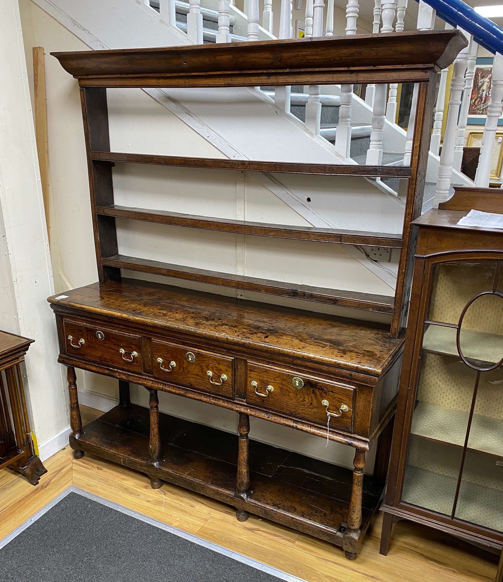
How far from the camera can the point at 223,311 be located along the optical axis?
7.07ft

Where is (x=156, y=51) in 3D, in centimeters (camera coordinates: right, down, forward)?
(-37, -94, 188)

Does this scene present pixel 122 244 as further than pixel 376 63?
Yes

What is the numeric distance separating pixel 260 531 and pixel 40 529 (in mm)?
953

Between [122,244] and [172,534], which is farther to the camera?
[122,244]

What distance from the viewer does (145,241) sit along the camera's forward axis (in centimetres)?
254

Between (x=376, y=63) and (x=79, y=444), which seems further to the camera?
(x=79, y=444)

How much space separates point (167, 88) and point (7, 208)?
0.90 metres

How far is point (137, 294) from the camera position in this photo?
7.72 feet

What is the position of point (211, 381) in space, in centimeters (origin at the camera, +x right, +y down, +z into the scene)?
(-17, 38, 199)

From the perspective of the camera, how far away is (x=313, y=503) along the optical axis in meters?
2.05

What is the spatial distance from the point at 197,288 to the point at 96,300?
0.51 meters

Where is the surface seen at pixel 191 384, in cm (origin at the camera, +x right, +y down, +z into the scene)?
(-26, 40, 205)

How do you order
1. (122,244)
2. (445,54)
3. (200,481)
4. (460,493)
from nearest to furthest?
(445,54) < (460,493) < (200,481) < (122,244)

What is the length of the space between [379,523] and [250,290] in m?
1.20

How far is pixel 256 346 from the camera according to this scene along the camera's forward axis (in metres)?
1.82

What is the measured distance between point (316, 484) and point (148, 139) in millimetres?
1818

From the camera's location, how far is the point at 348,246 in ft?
6.72

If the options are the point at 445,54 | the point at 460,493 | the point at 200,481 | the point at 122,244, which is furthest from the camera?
the point at 122,244

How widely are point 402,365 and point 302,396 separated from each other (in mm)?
384

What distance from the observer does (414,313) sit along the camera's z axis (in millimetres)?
1691

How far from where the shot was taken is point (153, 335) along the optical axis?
2.07 meters

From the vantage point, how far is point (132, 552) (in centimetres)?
197
